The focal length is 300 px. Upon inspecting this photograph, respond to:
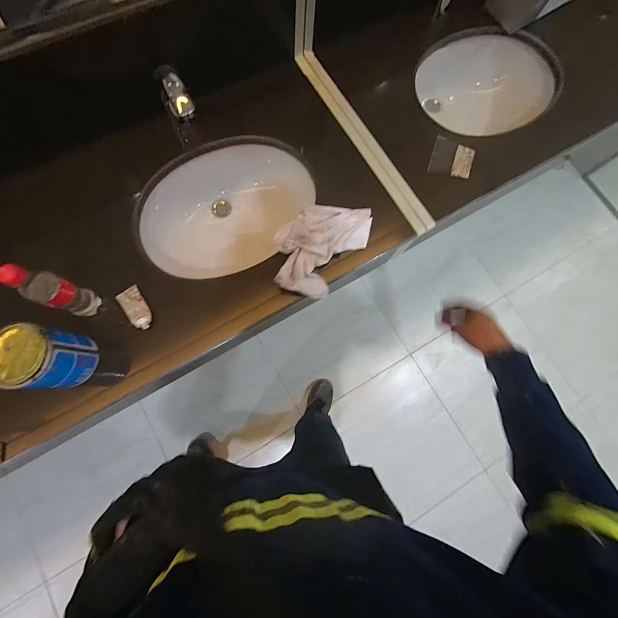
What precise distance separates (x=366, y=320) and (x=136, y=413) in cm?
112.8

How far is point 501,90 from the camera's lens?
93.3 cm

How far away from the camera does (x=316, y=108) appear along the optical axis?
102.8cm

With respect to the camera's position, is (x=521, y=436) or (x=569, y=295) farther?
(x=569, y=295)

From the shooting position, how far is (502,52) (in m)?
0.892

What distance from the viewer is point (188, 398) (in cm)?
132.9

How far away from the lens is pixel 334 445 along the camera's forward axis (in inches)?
31.71

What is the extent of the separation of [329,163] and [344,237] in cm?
59.6

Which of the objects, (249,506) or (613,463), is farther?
(613,463)

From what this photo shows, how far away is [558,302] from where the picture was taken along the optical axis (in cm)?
169.7

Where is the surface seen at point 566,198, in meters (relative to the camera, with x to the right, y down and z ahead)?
(1.442, -0.616, 1.721)

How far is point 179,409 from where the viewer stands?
1.309m

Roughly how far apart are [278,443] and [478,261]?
1431 mm

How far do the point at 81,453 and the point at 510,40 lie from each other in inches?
78.53

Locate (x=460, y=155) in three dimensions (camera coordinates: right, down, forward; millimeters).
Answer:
(378, -382, 761)

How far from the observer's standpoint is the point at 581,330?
5.420 feet

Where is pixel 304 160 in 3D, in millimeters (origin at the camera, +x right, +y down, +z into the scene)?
(-18, -559, 1123)

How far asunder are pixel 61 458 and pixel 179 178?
3.777 ft

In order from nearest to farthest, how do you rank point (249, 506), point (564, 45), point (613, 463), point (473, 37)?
point (249, 506)
point (473, 37)
point (564, 45)
point (613, 463)

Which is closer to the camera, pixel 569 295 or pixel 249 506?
pixel 249 506

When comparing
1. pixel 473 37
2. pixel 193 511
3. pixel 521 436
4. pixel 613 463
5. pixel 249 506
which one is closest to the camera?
pixel 193 511

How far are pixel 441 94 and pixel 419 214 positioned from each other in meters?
0.585

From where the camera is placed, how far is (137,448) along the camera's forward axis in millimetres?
1220
